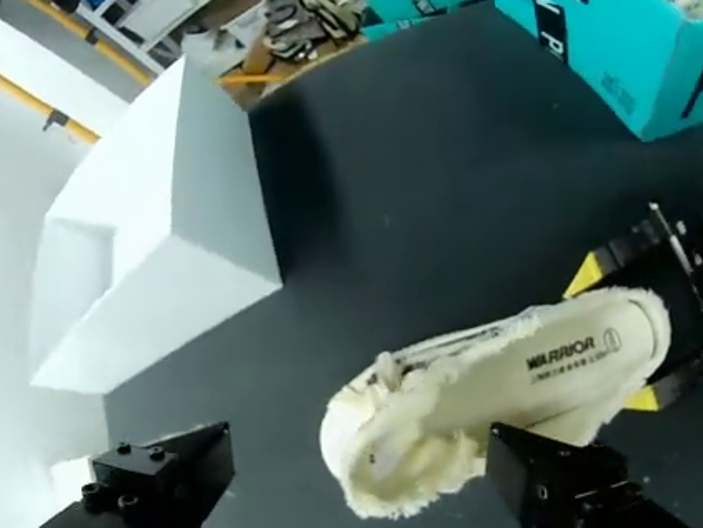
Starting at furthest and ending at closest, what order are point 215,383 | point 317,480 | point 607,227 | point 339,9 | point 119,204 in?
point 339,9
point 119,204
point 215,383
point 317,480
point 607,227

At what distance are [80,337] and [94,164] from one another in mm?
291

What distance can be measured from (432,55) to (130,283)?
0.40 m

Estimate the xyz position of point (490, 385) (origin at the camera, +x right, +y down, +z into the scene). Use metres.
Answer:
(0.096, 0.082, 0.218)

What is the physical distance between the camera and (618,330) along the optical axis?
0.611 ft

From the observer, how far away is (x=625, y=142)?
0.25m

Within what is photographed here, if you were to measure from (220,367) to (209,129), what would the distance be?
25.3 cm

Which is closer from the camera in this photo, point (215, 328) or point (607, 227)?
point (607, 227)

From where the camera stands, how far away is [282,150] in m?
0.41

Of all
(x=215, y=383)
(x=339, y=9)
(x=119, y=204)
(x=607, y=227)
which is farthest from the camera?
(x=339, y=9)

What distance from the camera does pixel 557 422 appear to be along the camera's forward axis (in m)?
0.18

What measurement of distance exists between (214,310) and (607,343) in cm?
34.5

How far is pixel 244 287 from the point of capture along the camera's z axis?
315 millimetres

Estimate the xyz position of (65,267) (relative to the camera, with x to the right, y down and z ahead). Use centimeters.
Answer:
(-47.5, -1.3, 44.5)

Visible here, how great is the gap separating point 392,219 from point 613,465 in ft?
0.91

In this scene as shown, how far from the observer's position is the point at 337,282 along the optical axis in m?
0.32

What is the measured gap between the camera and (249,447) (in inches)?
11.84

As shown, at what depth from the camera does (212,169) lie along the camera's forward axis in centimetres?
30.8

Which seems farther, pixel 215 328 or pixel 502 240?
pixel 215 328

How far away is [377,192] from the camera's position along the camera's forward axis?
334mm

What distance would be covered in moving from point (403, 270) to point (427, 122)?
0.16 meters

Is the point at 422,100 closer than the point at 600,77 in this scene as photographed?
No

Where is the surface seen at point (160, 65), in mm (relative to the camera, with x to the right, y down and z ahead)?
(-1178, -1281, 1716)
